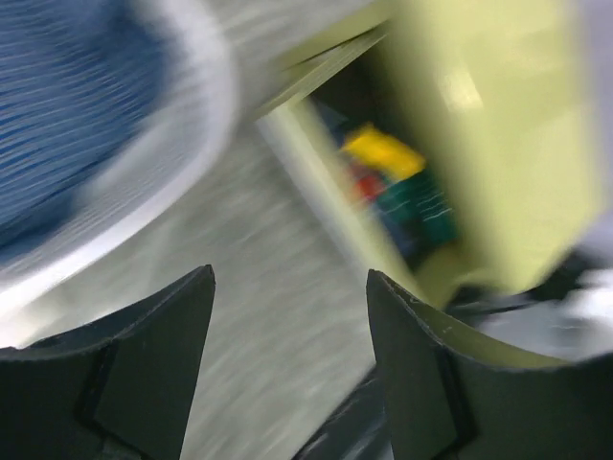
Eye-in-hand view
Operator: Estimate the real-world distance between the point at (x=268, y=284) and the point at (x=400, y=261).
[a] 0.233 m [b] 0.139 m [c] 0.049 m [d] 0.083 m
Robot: b
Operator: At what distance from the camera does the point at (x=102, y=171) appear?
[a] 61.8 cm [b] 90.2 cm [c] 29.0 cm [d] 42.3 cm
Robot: c
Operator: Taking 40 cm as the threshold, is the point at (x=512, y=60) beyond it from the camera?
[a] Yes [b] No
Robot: b
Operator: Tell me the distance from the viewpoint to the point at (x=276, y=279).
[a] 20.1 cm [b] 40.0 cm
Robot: b
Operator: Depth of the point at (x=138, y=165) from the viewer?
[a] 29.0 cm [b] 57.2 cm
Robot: a
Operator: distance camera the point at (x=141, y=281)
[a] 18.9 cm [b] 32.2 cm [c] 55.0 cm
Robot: b
